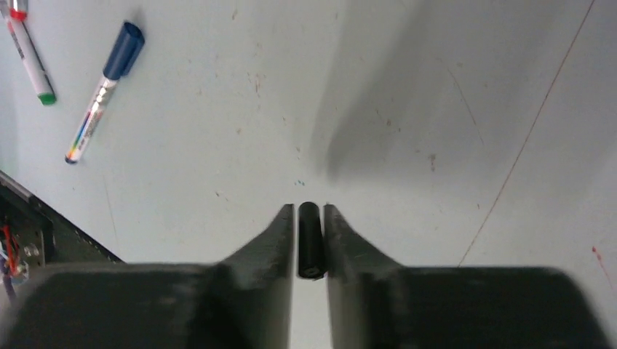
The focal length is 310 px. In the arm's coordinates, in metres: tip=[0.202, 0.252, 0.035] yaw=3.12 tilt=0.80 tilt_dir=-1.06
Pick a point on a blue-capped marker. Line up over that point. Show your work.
Blue-capped marker: at (129, 41)
Going straight down, the gripper lands at: (310, 211)
Error right in the image ≈ -0.132 m
Error up in the image ≈ 0.089 m
Image right, in the arm's axes = (cos(yaw), sin(yaw)) = (cos(3.12), sin(3.12)) = (-1.000, 0.022)
Image up, in the arm's axes = (-sin(yaw), cos(yaw)) = (-0.022, -1.000)
Move = error right * image right + error up * image up = -0.132 * (-1.000, 0.022) + 0.089 * (-0.022, -1.000) = (0.130, -0.092) m
Goal = tip + move = (0.202, 0.252) + (0.130, -0.092) = (0.332, 0.160) m
Length of the move = sqrt(0.130^2 + (-0.092)^2) = 0.159 m
Lined up to begin with (within 0.02 m)? 0.159 >= 0.02, so no
